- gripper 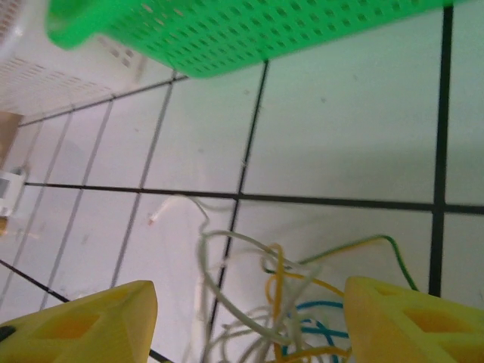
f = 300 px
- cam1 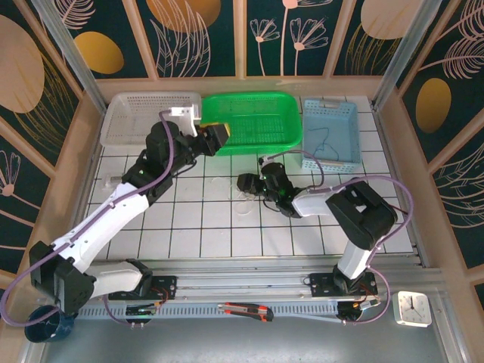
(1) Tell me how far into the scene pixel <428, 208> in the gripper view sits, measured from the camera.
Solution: 11.8 cm
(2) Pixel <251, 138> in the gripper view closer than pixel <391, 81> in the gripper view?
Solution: no
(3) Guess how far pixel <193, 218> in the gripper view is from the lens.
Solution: 19.3 cm
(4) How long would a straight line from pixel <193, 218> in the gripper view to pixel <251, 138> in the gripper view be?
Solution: 6.3 cm
